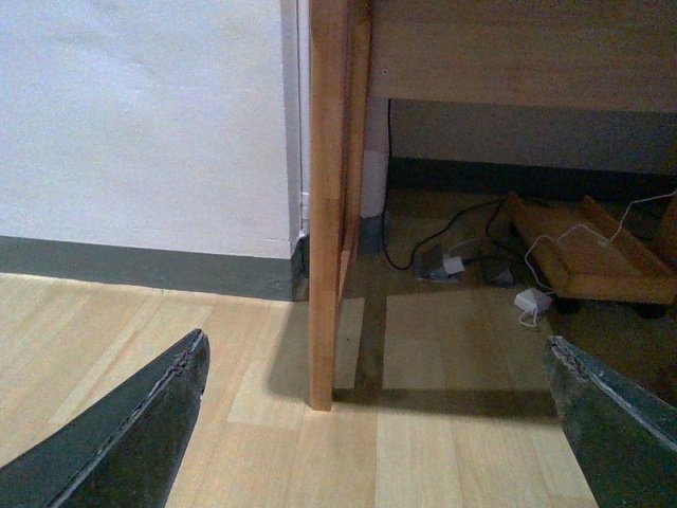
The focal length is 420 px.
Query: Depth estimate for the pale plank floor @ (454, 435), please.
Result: Approximately 656 millimetres.
